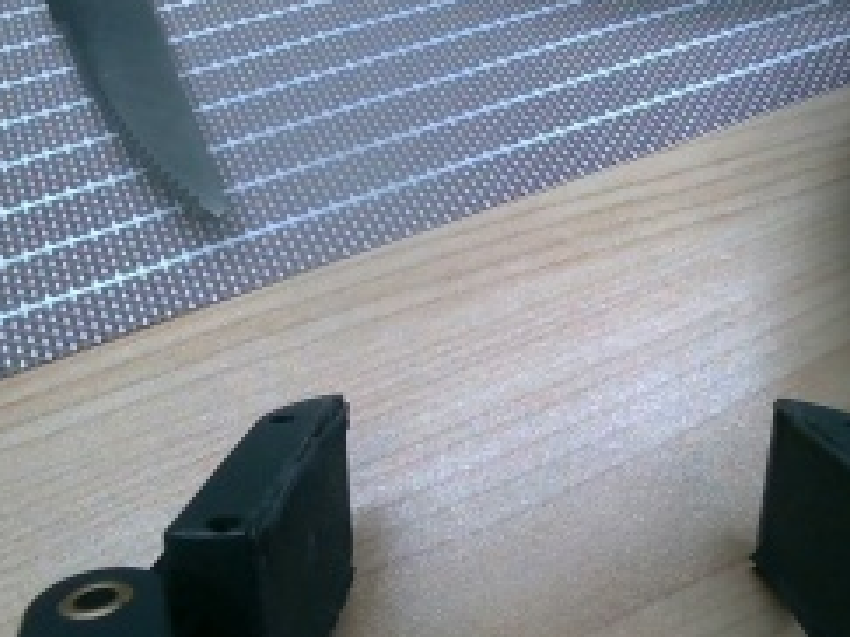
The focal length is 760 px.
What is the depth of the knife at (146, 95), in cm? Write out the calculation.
True size ≈ 1.6 cm
Edge pixels: (109, 114), (181, 78)
Apparent size = √((181 - 109)² + (114 - 78)²) = 80 px
Distance from the camera = focal length × true size / apparent size = 760 × 1.6 / 80 = 15.2 cm
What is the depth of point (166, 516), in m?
0.109
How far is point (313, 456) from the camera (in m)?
0.082
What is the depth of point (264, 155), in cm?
14.6
